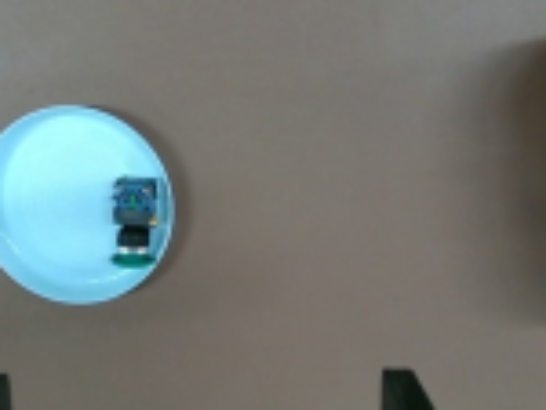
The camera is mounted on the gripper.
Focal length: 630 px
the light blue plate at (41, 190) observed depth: 58 centimeters.
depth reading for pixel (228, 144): 56 centimeters.
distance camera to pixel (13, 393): 62 centimeters.
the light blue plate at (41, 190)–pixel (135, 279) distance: 12 centimeters.
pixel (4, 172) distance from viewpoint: 57 centimeters.
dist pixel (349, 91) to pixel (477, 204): 15 centimeters.
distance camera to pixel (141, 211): 55 centimeters.
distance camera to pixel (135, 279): 57 centimeters.
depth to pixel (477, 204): 56 centimeters.
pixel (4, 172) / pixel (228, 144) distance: 21 centimeters.
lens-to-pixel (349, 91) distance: 55 centimeters.
